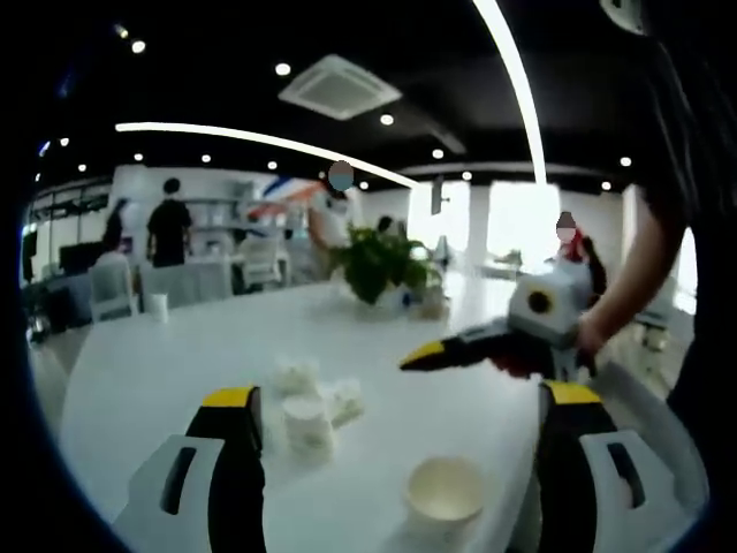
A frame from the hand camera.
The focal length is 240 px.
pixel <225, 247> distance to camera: 396 centimeters.
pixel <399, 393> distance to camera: 42 centimeters.
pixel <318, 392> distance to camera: 31 centimeters.
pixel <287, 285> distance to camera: 282 centimeters.
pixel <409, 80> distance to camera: 209 centimeters.
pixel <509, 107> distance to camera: 237 centimeters.
